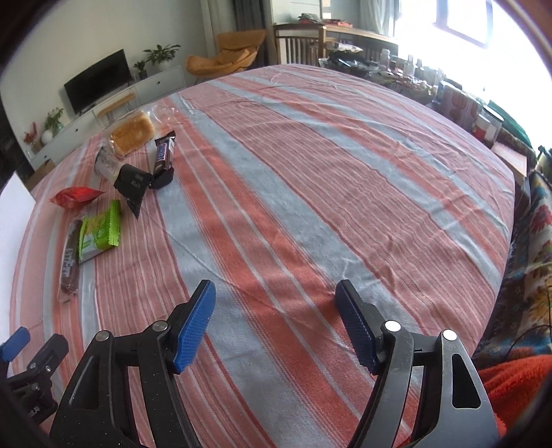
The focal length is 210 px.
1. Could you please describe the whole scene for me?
This is an indoor room with a large, rounded surface covered by a striped cloth, and small items including red, green and gold-coloured packets sit on its left side. Black gripper fingers are visible along the bottom edge. Behind are a dark screen, green plants, a tan armchair and a cluttered area by a bright window.
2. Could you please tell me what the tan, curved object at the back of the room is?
An armchair
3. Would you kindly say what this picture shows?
Black gripper fingers reach over a surface covered in red, white and grey stripes, with a handful of small items grouped at the left.
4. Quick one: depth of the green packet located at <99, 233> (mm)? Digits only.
151
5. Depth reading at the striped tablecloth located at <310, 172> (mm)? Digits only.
186
